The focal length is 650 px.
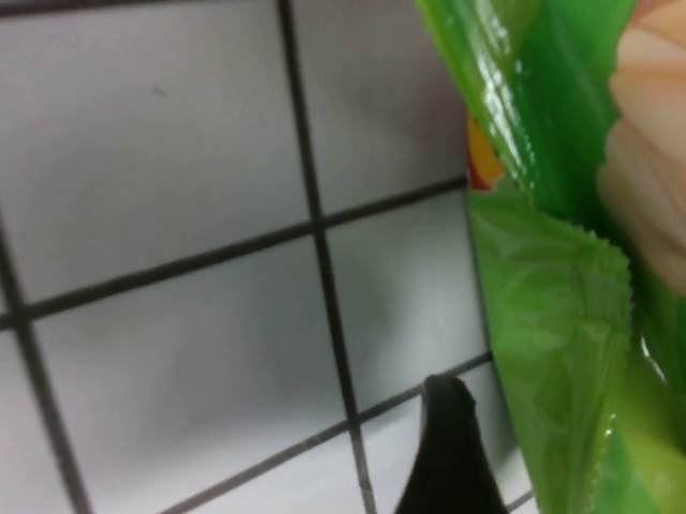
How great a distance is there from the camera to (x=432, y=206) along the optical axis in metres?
0.14

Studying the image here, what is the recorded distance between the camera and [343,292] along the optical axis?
0.13m

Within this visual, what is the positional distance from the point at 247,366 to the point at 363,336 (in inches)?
1.06

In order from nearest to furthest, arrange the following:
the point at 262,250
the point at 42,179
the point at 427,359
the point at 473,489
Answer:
the point at 473,489 < the point at 42,179 < the point at 262,250 < the point at 427,359

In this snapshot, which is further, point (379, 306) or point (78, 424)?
point (379, 306)

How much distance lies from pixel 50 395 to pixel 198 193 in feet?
0.14

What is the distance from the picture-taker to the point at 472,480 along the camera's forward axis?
0.261 ft

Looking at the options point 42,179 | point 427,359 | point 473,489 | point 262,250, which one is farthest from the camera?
point 427,359

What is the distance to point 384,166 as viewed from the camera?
13.4cm

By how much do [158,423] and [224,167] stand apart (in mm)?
47

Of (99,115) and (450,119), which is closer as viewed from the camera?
(99,115)

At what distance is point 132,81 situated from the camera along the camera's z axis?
0.348 ft

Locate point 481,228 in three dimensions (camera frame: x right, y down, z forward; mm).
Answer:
(30, -8, 136)

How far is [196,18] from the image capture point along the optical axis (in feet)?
0.36

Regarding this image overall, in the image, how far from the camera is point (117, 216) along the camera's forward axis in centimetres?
10.8

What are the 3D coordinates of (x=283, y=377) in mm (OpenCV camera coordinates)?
(-11, 22, 128)

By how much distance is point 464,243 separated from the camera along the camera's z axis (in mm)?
149

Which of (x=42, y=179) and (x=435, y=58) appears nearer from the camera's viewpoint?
(x=42, y=179)

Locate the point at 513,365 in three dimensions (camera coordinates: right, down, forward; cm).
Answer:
(3.6, 2.1, 13.6)

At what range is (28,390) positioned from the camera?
10.4cm

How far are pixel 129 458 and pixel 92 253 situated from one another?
0.121 ft

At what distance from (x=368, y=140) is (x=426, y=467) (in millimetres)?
71

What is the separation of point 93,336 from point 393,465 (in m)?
0.07
